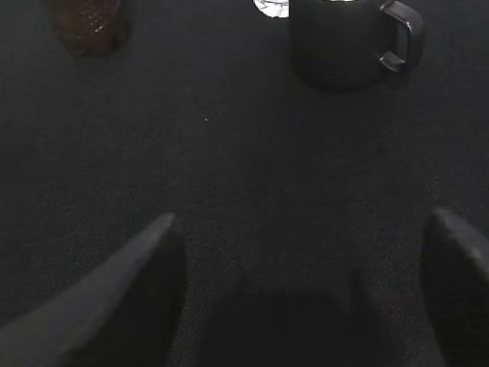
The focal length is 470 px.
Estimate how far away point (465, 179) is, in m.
0.288
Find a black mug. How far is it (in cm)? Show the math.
Location: (347, 12)
Edge pixels: (289, 13), (417, 13)
Apparent span = 417 − 289 = 128 px
Real span ≈ 8.3 cm
Depth = focal length × real span / apparent span = 470 × 8.3 / 128 = 30.5 cm
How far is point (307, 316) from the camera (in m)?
0.248
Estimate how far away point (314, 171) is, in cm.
30.0
